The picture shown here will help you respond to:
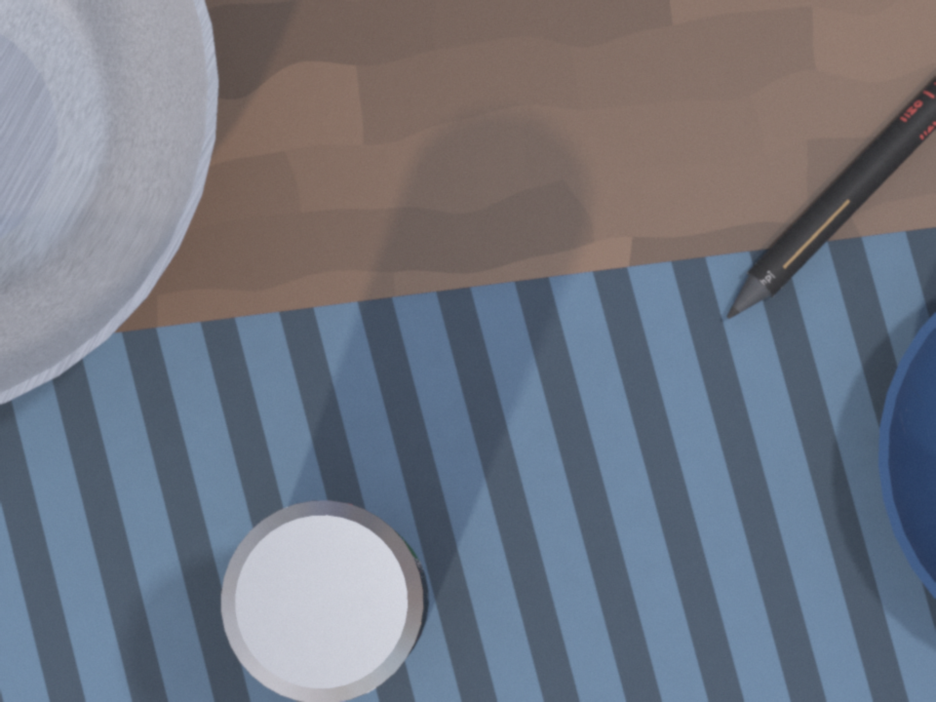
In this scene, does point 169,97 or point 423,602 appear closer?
point 423,602

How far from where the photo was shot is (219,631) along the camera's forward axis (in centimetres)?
80.0

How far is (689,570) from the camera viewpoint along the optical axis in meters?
0.803

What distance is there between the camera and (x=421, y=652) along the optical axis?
0.800 metres

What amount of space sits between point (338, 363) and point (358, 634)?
6.22 inches

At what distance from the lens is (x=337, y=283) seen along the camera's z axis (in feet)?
2.657

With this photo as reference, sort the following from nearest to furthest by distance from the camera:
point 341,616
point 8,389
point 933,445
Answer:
1. point 341,616
2. point 8,389
3. point 933,445

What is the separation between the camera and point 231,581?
26.38 inches

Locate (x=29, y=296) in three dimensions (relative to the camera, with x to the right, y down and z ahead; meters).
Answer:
(-0.136, -0.017, 0.795)

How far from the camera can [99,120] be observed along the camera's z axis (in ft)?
2.645

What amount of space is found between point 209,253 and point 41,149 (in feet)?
0.204

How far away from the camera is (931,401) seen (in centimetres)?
79.4

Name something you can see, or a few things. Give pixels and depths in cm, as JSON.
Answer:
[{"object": "can", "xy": [324, 602], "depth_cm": 66.8}]

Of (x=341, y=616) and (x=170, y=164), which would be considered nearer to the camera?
(x=341, y=616)

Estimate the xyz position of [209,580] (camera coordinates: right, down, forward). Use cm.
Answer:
(-8.1, 7.2, 80.2)

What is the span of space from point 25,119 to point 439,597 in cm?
19.9

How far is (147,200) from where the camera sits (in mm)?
785

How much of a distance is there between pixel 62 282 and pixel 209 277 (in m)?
0.047
